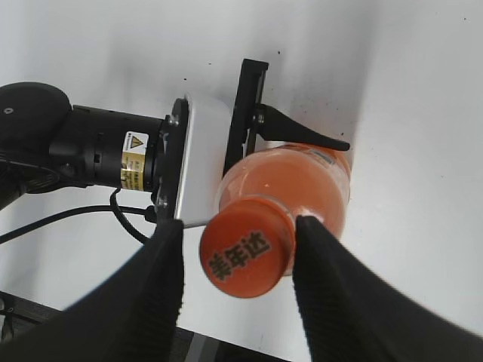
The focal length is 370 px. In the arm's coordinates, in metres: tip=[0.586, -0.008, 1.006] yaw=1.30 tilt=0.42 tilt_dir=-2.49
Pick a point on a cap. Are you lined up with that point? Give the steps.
Cap: at (238, 260)
Where the gripper would land: (239, 245)
Gap right in the picture ≈ 0.002 m
Gap up in the picture ≈ 0.000 m
Picture right, in the arm's axes = (cos(yaw), sin(yaw)) = (cos(1.30), sin(1.30)) = (0.267, 0.964)
Picture up, in the arm's axes = (-sin(yaw), cos(yaw)) = (-0.964, 0.267)
Move = gap right × picture right + gap up × picture up = 0.002 × (0.267, 0.964) + 0.000 × (-0.964, 0.267) = (0.001, 0.002) m
Goal = tip + move = (0.586, -0.008) + (0.001, 0.002) = (0.587, -0.006) m
Length of the move = √(0.001² + 0.002²) = 0.002 m
Lined up (within 0.02 m)? 0.002 < 0.02, so yes
